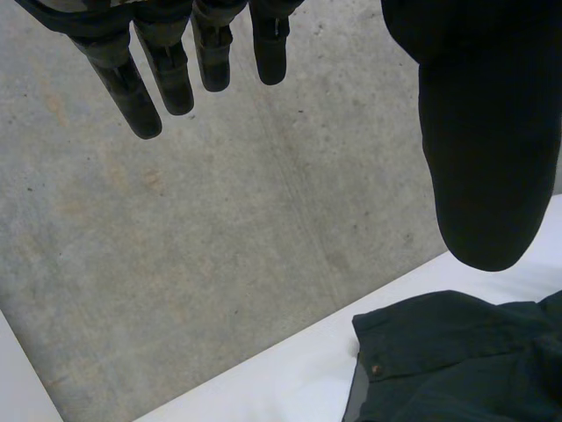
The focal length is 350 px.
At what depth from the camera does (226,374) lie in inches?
26.99

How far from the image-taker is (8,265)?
593 mm

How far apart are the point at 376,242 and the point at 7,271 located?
2.342 feet

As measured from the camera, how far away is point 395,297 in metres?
0.725

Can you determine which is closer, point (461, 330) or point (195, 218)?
point (461, 330)

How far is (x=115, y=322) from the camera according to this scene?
0.642 metres

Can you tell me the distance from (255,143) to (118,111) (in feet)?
0.854

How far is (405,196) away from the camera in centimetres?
78.8

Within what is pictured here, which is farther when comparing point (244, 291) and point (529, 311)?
point (244, 291)

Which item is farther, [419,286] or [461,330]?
[419,286]

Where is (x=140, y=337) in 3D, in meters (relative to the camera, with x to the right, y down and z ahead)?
(-0.271, 0.236, 0.655)

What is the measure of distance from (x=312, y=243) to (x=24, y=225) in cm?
53.5

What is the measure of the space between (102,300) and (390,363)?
1.677 ft

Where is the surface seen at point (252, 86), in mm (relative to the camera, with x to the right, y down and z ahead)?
(-59, -254, 687)

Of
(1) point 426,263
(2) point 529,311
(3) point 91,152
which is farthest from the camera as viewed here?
(1) point 426,263

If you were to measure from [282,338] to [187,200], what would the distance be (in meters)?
0.349

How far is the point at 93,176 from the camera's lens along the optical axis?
0.621 m

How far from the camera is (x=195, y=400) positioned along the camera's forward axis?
0.641 meters

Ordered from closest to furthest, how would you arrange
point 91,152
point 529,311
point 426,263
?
point 529,311 → point 91,152 → point 426,263

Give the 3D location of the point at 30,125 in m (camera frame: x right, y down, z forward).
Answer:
(-0.436, -0.154, 0.592)

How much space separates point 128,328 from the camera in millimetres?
649

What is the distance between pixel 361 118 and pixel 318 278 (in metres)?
0.360

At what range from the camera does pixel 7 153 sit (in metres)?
0.586
